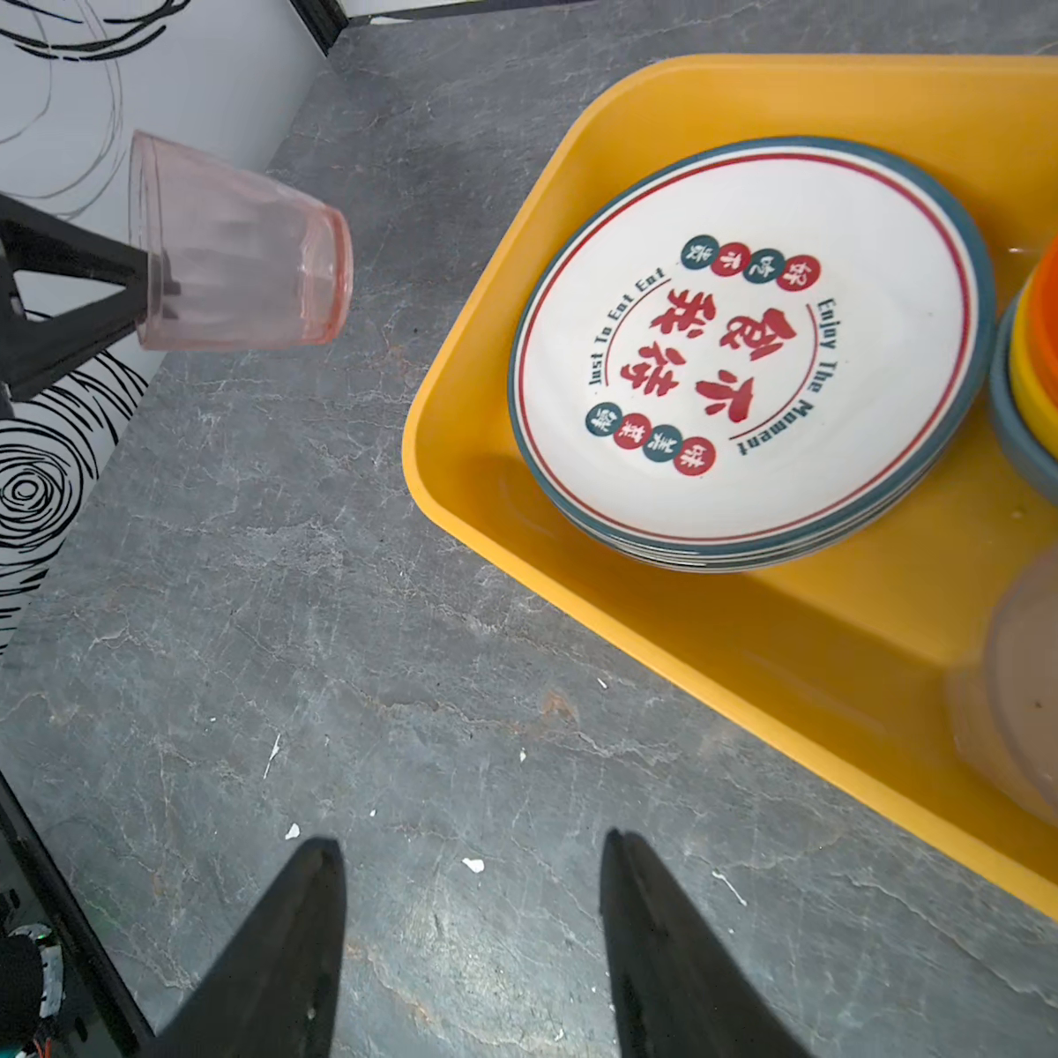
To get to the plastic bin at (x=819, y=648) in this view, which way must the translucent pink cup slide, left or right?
right
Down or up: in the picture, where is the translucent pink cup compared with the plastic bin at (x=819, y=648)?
up
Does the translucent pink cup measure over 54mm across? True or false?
true
